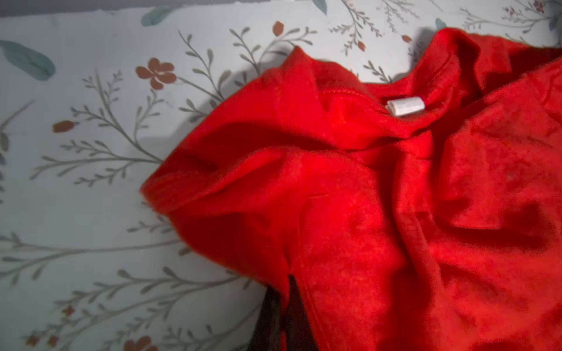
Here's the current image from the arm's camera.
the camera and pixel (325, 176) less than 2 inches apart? no
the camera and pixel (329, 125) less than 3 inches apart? no
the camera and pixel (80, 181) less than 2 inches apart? no
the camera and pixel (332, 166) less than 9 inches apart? yes
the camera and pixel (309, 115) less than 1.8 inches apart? no
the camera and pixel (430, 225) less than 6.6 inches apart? yes
